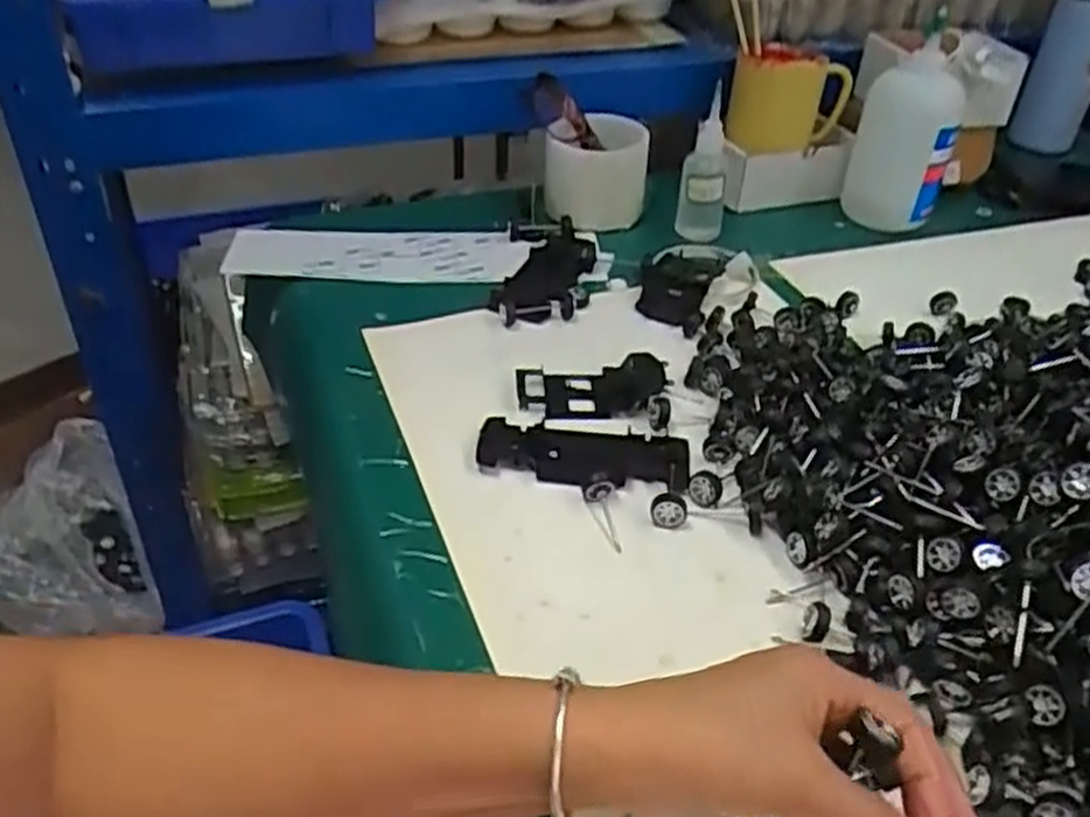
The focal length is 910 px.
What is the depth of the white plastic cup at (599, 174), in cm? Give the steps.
Endpoints: (596, 112), (596, 232)
True size ≈ 10.0 cm
Size in the image = 232 - 112 = 120 px
Distance = focal length · true size / size in the image = 910 · 10.0 / 120 = 75.8 cm
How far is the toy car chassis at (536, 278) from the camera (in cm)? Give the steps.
Endpoints: (506, 327), (593, 242)
True size ≈ 9.6 cm
Size in the image = √((593 - 506)² + (327 - 242)²) = 122 px
Distance = focal length · true size / size in the image = 910 · 9.6 / 122 = 71.6 cm
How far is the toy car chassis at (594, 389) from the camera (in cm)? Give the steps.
Endpoints: (517, 399), (667, 378)
True size ≈ 9.8 cm
Size in the image = √((667 - 517)² + (399 - 378)²) = 151 px
Distance = focal length · true size / size in the image = 910 · 9.8 / 151 = 59.1 cm
